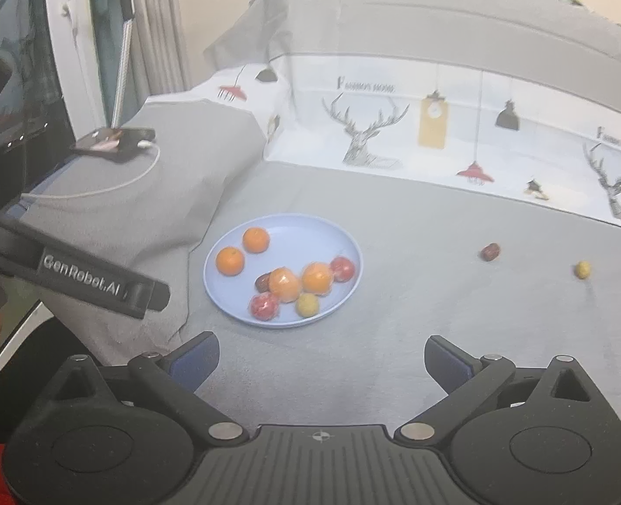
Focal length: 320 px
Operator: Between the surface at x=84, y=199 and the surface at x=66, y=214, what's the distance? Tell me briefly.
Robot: About 0.030m, straight-line.
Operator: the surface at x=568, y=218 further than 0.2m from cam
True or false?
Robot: True.
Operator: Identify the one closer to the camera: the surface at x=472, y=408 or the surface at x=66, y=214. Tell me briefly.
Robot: The surface at x=472, y=408 is closest.
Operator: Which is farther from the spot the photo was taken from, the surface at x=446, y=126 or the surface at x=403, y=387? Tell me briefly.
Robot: That would be the surface at x=446, y=126.
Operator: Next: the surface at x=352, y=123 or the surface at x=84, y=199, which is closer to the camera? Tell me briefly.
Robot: The surface at x=84, y=199 is nearer.
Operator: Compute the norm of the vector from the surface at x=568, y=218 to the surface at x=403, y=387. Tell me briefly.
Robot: Looks like 0.480m.
